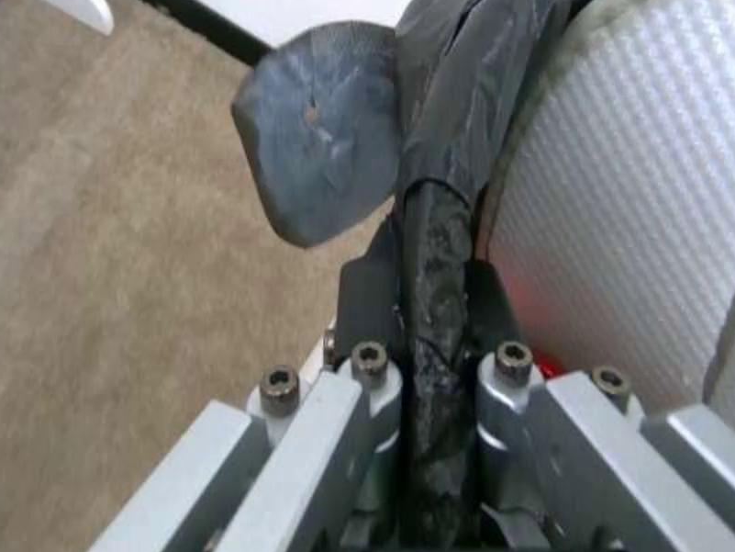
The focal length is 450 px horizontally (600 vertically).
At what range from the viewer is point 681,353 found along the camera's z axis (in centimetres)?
13.8

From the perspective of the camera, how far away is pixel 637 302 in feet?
0.458

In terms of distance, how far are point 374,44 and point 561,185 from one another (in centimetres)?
7.0

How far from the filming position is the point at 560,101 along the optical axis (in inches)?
5.10

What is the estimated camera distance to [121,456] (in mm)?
505

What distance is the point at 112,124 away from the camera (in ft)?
2.212

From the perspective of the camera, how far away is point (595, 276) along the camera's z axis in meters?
0.143

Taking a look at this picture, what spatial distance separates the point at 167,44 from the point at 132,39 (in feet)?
0.187

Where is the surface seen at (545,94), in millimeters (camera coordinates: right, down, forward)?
(53, -40, 131)

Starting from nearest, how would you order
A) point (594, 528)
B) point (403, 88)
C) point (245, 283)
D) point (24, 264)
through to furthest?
point (594, 528) → point (403, 88) → point (24, 264) → point (245, 283)

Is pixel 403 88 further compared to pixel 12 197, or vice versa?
pixel 12 197

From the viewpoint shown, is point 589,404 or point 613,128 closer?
point 589,404

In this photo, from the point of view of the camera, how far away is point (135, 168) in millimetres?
662

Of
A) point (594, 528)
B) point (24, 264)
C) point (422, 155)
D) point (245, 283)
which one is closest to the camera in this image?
point (594, 528)

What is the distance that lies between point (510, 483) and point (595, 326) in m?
0.073

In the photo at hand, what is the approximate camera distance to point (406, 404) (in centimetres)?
9.8

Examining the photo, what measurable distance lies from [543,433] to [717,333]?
84 mm

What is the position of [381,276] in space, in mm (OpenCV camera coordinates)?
(4, 0, 116)

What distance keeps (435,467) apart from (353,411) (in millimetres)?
24

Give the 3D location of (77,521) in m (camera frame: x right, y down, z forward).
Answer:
(-0.295, 0.187, 0.464)

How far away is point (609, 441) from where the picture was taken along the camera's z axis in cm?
7.3

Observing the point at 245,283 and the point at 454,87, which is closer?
the point at 454,87

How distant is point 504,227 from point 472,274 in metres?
0.041
